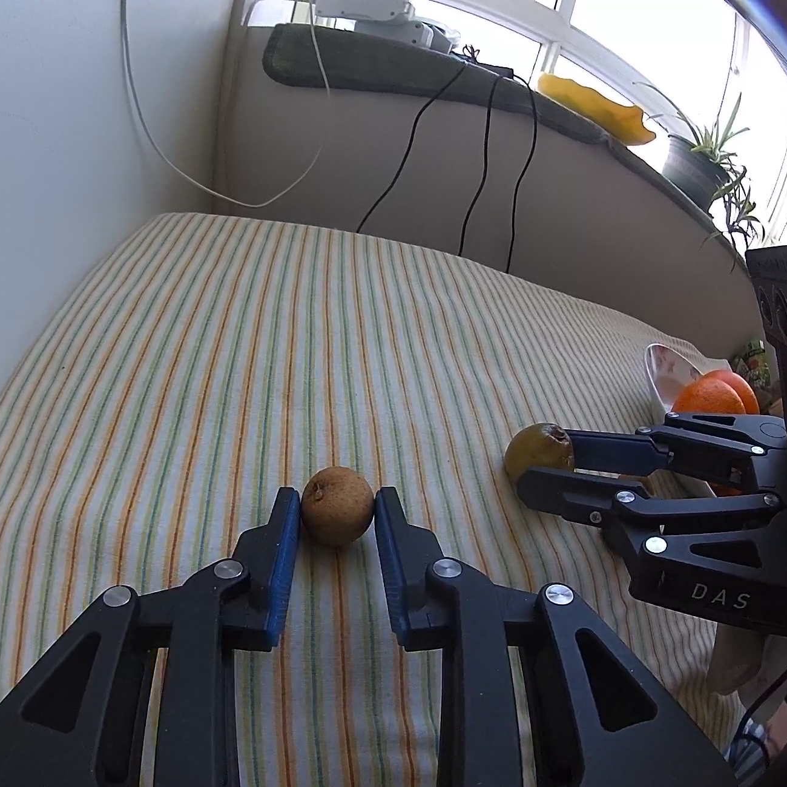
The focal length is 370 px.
The small round brown fruit at (336,501) — how wide is it in reality?
[A] 0.049 meters
[B] 0.023 meters
Answer: [B]
Estimate the distance that separates the small round brown fruit at (336,501) and the striped cloth at (224,359).
[A] 0.242 meters
[B] 0.057 meters
[C] 0.149 meters
[D] 0.092 meters
Answer: [D]
Which of the small round brown fruit at (336,501) or the striped cloth at (224,359) is the shorter distance from the camera?
[A] the striped cloth
[B] the small round brown fruit
Answer: [B]
